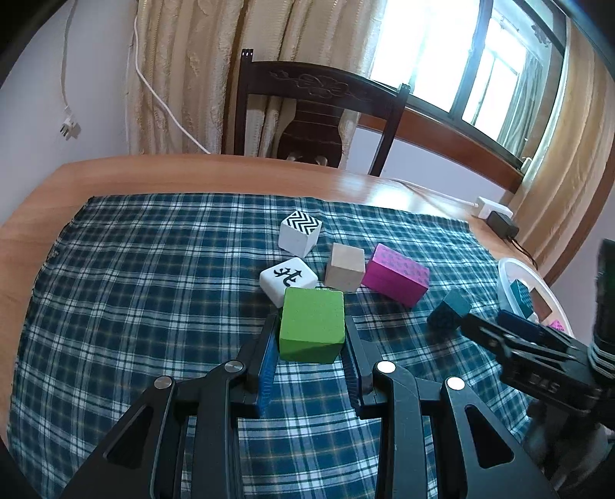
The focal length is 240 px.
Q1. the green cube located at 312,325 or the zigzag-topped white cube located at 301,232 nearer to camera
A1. green cube

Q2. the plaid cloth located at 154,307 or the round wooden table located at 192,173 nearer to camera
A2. plaid cloth

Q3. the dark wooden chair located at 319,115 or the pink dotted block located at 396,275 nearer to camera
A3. pink dotted block

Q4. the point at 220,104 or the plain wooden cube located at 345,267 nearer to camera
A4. plain wooden cube located at 345,267

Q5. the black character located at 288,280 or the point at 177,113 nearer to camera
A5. black character located at 288,280

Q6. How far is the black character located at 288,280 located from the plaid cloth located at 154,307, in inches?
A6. 4.4

